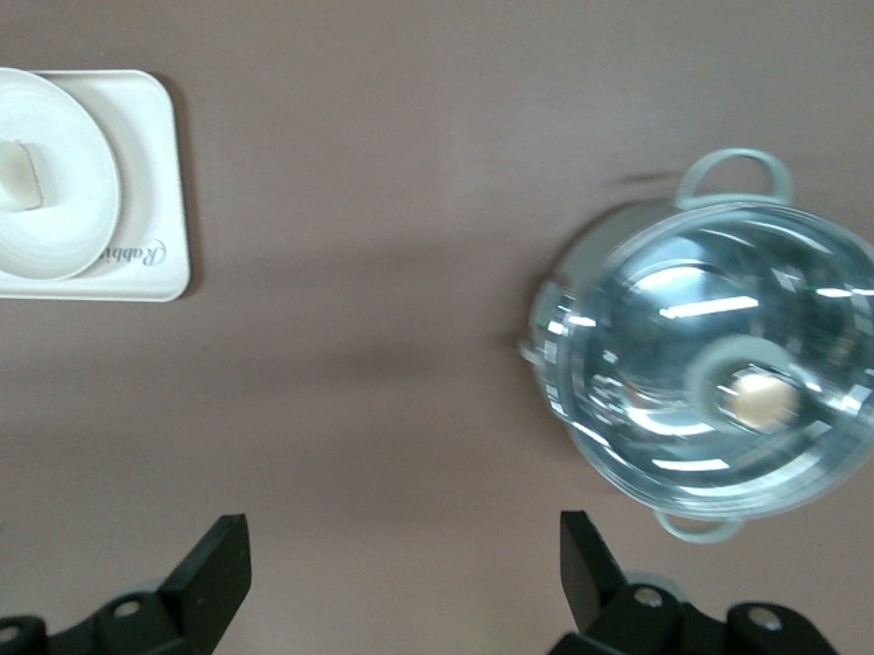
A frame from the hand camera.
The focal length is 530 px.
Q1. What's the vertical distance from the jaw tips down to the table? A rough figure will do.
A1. 37 cm

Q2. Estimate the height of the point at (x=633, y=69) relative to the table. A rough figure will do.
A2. 0 cm

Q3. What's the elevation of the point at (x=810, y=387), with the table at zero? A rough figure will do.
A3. 8 cm

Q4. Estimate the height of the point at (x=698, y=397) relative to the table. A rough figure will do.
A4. 17 cm

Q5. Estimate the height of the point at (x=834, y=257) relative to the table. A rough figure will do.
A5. 12 cm

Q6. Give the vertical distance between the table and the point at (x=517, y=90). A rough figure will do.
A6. 0 cm

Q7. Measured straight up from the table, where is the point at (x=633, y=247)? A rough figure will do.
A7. 13 cm

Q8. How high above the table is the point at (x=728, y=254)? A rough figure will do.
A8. 5 cm

